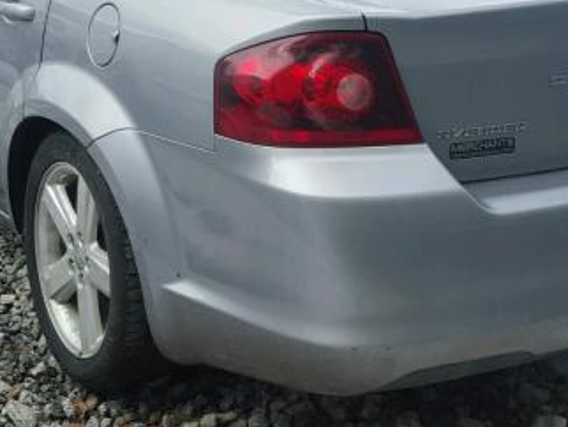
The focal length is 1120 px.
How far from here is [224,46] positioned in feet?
7.53

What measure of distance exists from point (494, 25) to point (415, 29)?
18cm

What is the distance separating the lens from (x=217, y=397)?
9.87ft

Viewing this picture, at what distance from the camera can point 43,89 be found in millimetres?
2902

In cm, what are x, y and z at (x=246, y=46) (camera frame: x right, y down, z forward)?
(-8, -34, 226)

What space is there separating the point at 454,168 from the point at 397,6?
13.8 inches

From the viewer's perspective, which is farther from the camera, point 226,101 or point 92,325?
point 92,325

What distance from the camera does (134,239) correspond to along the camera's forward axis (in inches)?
101

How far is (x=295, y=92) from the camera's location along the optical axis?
2.21m

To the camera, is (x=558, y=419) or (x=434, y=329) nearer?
(x=434, y=329)

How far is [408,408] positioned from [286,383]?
2.08 ft

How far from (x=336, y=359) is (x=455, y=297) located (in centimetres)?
27

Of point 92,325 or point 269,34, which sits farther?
point 92,325

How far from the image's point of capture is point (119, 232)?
8.74 ft

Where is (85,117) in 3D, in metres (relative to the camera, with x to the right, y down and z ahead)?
(-0.48, -0.23, 2.69)

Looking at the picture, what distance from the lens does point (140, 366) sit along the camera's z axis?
111 inches

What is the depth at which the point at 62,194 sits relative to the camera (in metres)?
2.96

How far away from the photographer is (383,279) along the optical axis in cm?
218

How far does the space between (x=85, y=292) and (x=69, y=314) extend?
0.20m

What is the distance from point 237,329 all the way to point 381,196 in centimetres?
46

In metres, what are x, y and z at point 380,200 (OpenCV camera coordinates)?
(0.19, -0.03, 2.15)
